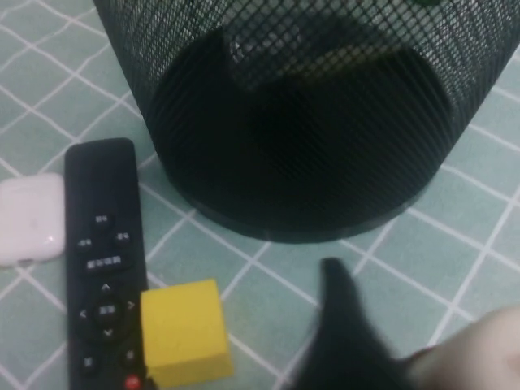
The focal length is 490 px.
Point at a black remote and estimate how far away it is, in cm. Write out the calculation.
Position in the image: (107, 282)
Edge pixels: (67, 265), (145, 263)
Apparent size = sqrt((145 - 67)**2 + (265 - 263)**2) = 78 px
Actual size ~ 4.1 cm
Distance from the camera = focal length * actual size / apparent size = 490 * 4.1 / 78 = 25.8 cm
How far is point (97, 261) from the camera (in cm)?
26.0
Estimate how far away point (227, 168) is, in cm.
23.3
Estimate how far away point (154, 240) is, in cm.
28.7
